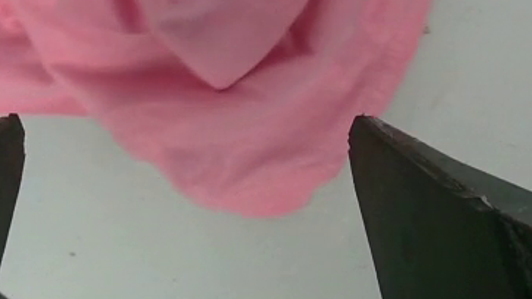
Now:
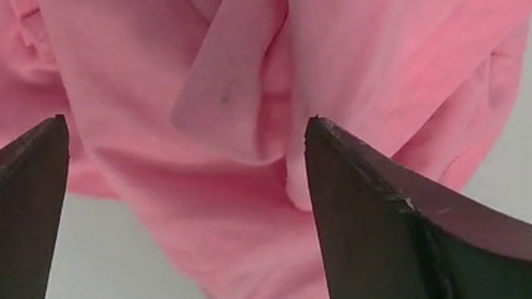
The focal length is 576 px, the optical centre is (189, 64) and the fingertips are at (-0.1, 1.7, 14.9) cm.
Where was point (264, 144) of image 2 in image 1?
[130, 19]
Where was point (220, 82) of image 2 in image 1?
out of view
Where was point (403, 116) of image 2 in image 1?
out of view
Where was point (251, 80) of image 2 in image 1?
out of view
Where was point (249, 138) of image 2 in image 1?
[113, 14]
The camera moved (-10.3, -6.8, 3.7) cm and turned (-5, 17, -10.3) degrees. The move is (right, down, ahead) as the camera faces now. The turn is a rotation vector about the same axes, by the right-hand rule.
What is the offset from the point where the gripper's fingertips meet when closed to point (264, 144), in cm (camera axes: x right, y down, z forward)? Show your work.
Match in image 1: (130, 19)
Lens distortion: small
Without the rotation = (130, 19) rotated by (5, -17, 10.3) degrees = (-40, -65)
Shift in x = -40 - 264 = -304 px
Pixels from centre = -40 - 189 = -229 px
Depth = (focal length × move right - pixels from centre × move ahead) / shift = (576 × (-10.3) - (-229) × 3.7) / (-304) = (-5932.8 - (-847.3)) / (-304) = -5085.5 / (-304) = 16.7 cm
Right of the camera = (x - centre x) × depth / focal length = (264 - 189) × 16.7 / 576 = 2.2 cm
Down from the camera = (y - centre y) × depth / focal length = (144 - 64) × 16.7 / 576 = 2.3 cm
From the fingertips = (right, down, depth) - fingertips = (2.2, 2.3, 16.7) - (-0.1, 1.7, 14.9) = (2.3, 0.6, 1.8) cm
If I closed now, would that point be between the fingertips? maybe
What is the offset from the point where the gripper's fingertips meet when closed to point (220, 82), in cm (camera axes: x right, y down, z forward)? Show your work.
Match in image 1: out of view, so can't triangulate
Depth by eye ≈ 15.4 cm
Right of the camera = (x - centre x) × depth / focal length = (220 - 189) × 15.4 / 576 = 0.8 cm
Down from the camera = (y - centre y) × depth / focal length = (82 - 64) × 15.4 / 576 = 0.5 cm
From the fingertips = (right, down, depth) - fingertips = (0.8, 0.5, 15.4) - (-0.1, 1.7, 14.9) = (0.9, -1.2, 0.5) cm
If I closed now, would that point be between the fingertips? maybe
